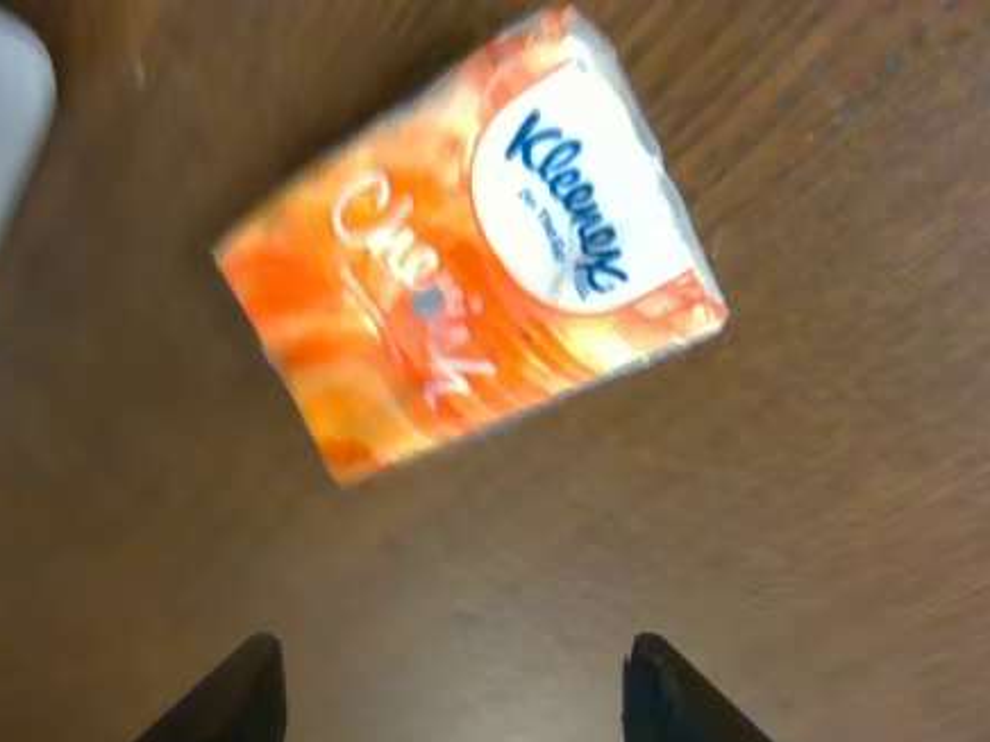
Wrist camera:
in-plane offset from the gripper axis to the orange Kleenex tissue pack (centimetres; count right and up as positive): [+0, +4]
